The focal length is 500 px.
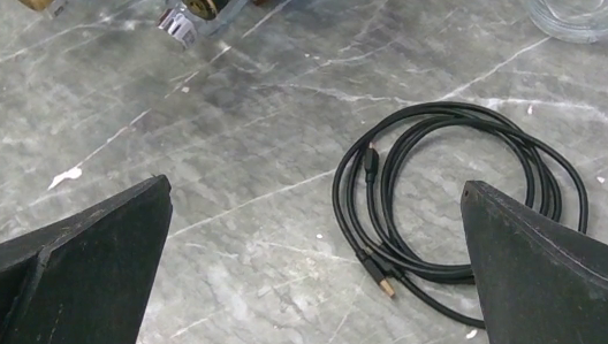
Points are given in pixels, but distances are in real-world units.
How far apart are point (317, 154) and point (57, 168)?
246 mm

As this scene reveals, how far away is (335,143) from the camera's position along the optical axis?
1.404 feet

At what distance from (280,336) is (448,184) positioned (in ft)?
0.558

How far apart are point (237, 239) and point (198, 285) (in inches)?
1.78

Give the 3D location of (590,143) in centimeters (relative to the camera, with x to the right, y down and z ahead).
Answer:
(22.6, -2.2, 38.0)

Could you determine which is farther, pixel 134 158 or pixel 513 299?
pixel 134 158

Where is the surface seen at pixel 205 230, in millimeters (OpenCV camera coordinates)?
(-80, 47, 418)

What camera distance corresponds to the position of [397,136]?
41.6 cm

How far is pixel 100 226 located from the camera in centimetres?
11.0

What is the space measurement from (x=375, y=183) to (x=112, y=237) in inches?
11.99

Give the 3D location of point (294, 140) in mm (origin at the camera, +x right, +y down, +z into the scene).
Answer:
(-8, -28, 437)

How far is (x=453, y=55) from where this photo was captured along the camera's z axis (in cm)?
44.0

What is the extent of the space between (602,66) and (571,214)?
0.143 meters

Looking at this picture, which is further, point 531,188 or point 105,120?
point 105,120

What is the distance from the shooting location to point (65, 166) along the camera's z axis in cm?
47.7

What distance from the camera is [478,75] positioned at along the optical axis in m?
0.426

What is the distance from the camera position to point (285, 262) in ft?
1.288

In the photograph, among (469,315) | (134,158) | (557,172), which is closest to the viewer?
(469,315)

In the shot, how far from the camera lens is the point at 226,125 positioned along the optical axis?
0.458 m

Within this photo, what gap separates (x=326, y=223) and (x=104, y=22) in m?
0.350

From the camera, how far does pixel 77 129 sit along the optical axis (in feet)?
1.615

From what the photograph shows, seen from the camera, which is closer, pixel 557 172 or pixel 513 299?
pixel 513 299

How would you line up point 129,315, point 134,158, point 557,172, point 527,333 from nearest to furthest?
point 527,333 < point 129,315 < point 557,172 < point 134,158
